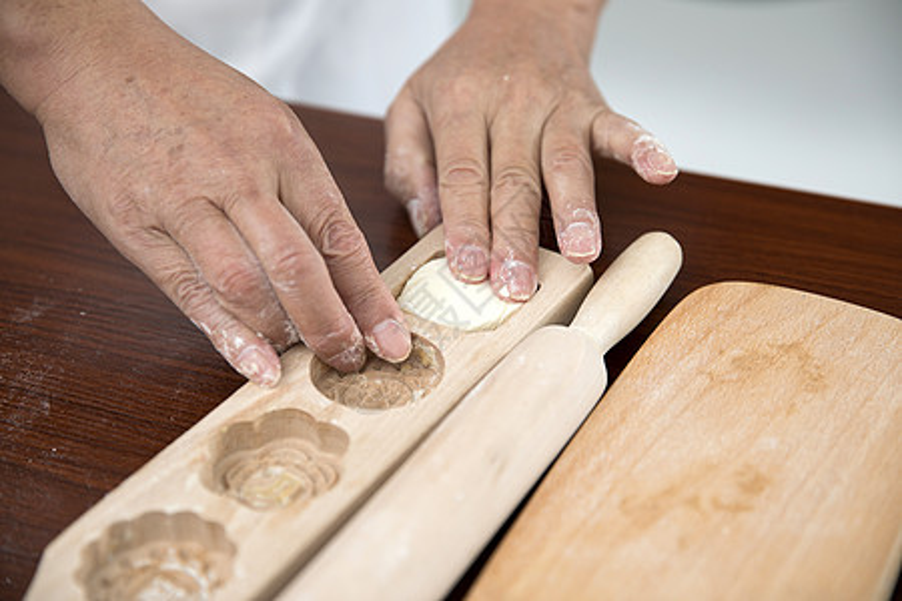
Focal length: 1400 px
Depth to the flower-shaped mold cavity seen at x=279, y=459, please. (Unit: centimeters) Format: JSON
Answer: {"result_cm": 53.0}
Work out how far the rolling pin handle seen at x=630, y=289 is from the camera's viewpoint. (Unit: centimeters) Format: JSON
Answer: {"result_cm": 59.2}
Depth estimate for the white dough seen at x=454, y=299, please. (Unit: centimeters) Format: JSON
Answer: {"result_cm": 60.0}
